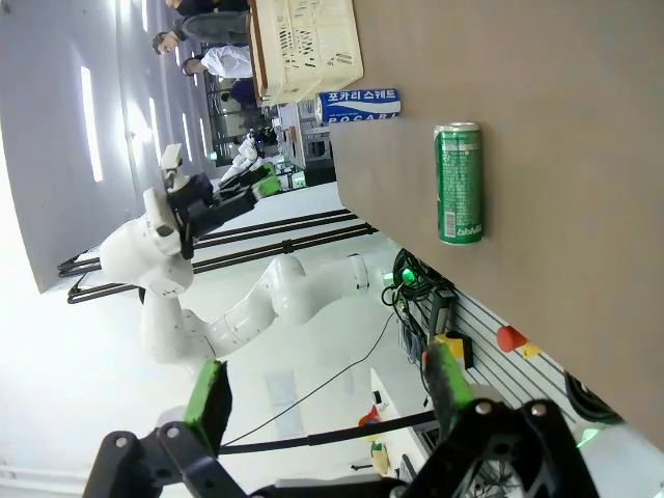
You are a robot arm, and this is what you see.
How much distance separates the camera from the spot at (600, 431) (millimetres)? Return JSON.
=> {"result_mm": 358}
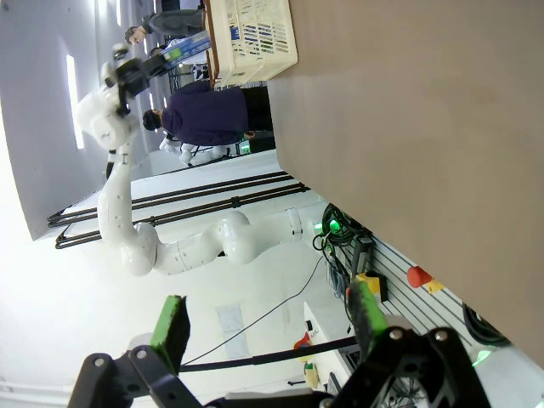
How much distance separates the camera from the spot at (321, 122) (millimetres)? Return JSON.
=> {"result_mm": 661}
